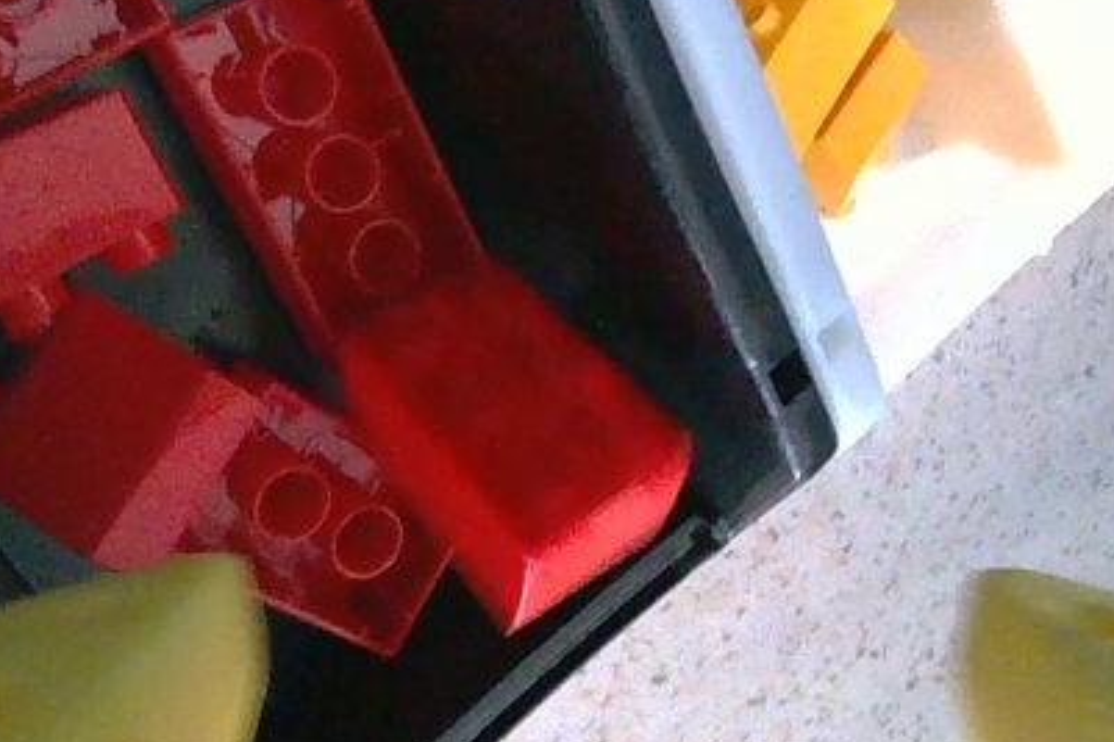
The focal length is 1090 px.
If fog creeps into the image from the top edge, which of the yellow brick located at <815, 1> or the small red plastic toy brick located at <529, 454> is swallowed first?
the yellow brick

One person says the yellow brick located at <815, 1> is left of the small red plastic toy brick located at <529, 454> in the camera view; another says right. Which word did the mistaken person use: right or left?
left

